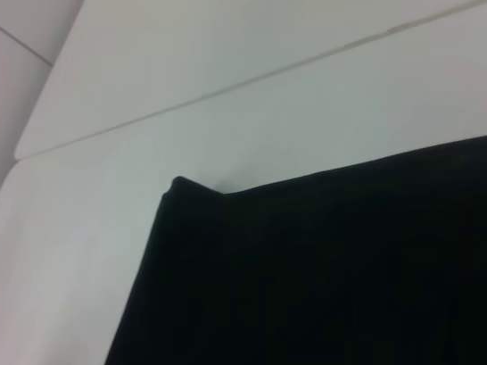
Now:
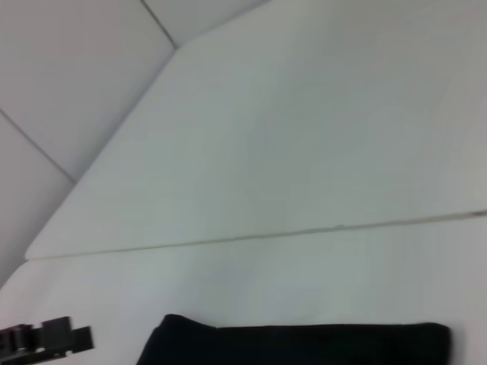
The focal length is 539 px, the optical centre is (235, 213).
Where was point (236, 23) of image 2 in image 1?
out of view
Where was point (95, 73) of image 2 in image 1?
out of view
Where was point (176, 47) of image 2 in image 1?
out of view
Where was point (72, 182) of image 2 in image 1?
[49, 65]
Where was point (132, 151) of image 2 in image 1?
[108, 15]
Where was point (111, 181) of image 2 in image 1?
[91, 55]
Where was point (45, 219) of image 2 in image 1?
[28, 113]
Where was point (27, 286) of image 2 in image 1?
[21, 187]
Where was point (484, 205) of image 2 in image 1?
out of view
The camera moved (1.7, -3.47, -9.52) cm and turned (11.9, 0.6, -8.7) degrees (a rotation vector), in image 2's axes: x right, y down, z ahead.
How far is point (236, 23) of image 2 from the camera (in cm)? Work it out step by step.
In image 1: out of view, so can't triangulate
Depth ≈ 103.5 cm
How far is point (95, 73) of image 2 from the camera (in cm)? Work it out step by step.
In image 1: out of view, so can't triangulate
Depth ≈ 101.0 cm
